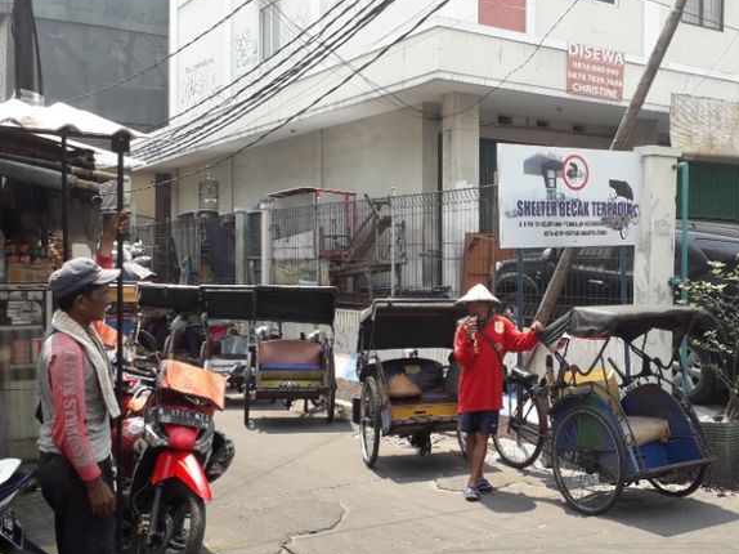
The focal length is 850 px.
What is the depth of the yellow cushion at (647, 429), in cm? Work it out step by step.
Endpoints: (629, 430), (669, 430)
Real size: about 29.5 cm
Size in pixels = 669 - 629 = 40 px
Distance from the camera = focal length * real size / size in pixels = 850 * 29.5 / 40 = 626.9 cm
